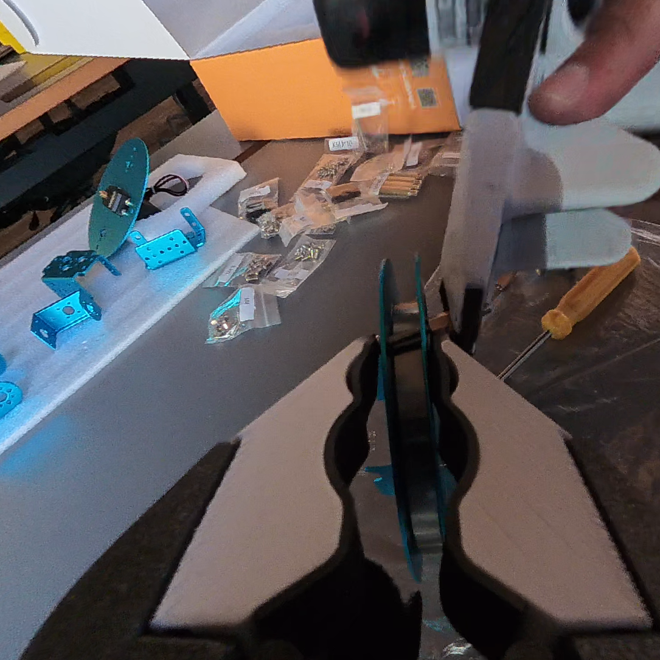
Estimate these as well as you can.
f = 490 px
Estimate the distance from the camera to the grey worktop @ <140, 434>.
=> 33.9 centimetres
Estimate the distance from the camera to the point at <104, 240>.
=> 52.4 centimetres
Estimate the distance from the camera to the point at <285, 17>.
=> 61.7 centimetres
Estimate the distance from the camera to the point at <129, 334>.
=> 41.7 centimetres
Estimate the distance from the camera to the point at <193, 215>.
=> 47.3 centimetres
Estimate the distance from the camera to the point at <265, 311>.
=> 37.1 centimetres
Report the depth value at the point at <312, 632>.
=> 6.7 centimetres
